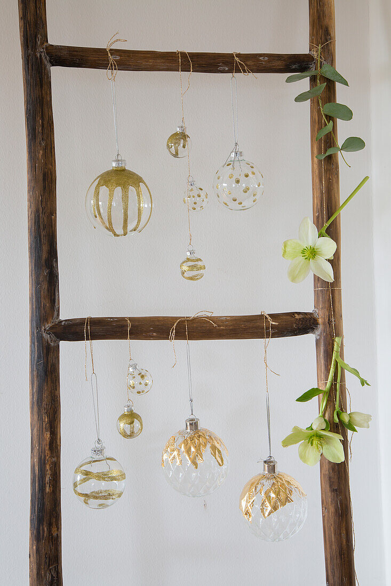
Edge to edge, the clear glass ornament at (273,504) spans 8.0 cm.
The estimated depth of the clear glass ornament at (273,504) from the camera is 74.1 cm.
The estimated width of the gold drip pattern bauble at (118,201) is 7.9 cm.
A gripper closing on the gold polka dot bauble at (238,183) needs an opening of about 6.2 cm.
At its longest, the twine hanging string at (185,133) measures roughly 24.6 cm.
The estimate for the length of the hanging ornament loop at (266,382) is 18.2 cm.
